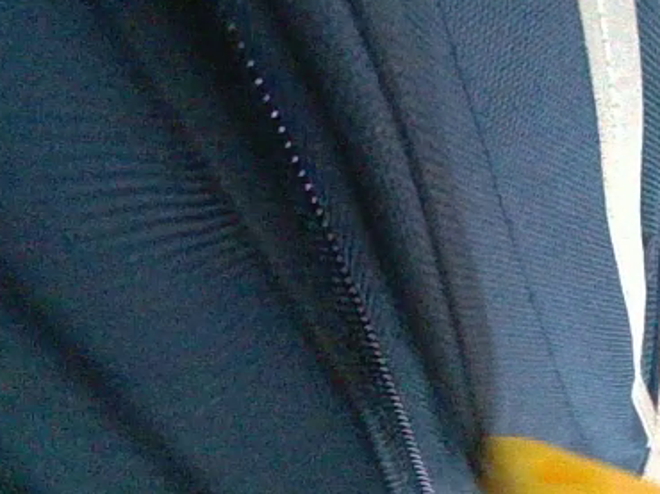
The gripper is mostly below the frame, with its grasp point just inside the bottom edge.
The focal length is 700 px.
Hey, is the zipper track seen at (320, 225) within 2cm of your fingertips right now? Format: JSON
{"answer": false}
